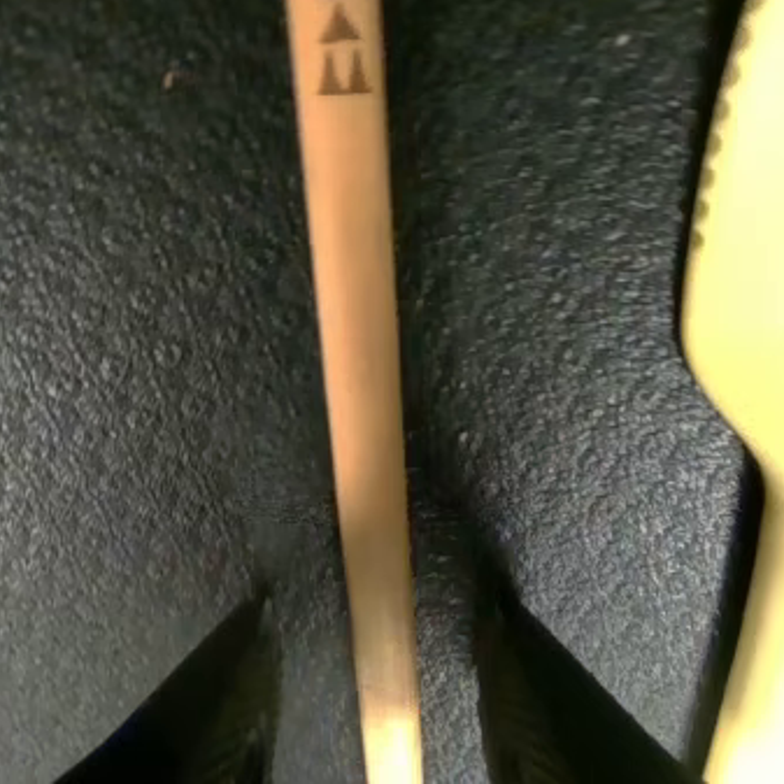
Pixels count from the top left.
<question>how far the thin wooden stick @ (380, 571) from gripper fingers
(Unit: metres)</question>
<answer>0.013 metres</answer>
